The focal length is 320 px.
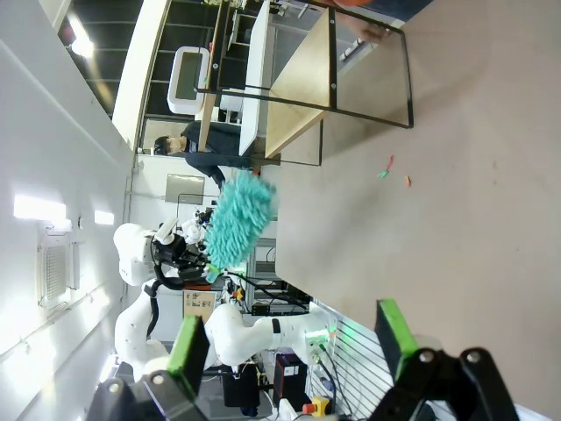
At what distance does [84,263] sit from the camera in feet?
11.013

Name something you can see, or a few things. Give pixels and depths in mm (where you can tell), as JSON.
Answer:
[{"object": "duster", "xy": [241, 220], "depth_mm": 580}, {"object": "shelf", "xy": [298, 97]}]

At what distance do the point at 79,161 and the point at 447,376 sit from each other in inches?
150.22

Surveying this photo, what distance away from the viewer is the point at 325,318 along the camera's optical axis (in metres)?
1.060

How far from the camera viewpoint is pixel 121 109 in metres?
4.776

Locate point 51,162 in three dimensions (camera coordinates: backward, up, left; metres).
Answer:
(-2.347, 0.500, 2.129)

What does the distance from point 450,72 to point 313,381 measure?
112.3cm

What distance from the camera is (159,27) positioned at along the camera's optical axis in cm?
475.3

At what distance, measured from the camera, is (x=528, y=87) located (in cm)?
26.7

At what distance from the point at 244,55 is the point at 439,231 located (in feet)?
15.771

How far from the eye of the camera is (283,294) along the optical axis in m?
2.628

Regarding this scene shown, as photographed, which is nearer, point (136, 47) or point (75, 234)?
point (75, 234)

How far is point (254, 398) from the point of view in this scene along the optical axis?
257.4cm

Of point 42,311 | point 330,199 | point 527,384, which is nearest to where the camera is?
point 527,384

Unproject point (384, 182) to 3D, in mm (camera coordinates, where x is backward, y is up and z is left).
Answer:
(-573, 64, -196)

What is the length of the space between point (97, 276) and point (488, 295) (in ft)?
15.018

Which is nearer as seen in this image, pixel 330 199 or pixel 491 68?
pixel 491 68

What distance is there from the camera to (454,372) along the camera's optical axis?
85 mm
